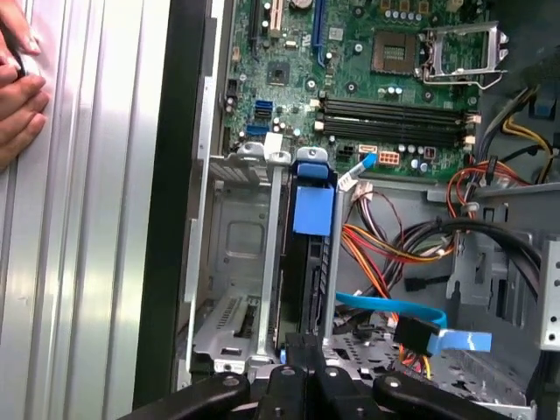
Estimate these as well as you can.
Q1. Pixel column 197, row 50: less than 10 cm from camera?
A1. Nope.

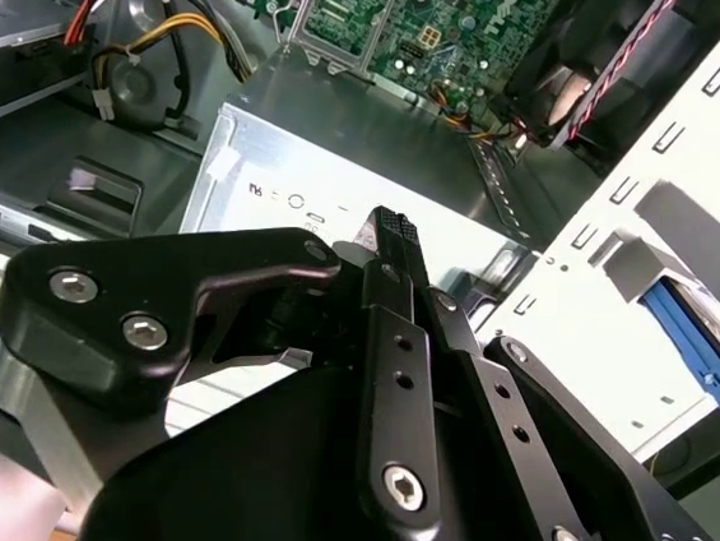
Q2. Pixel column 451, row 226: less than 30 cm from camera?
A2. Yep.

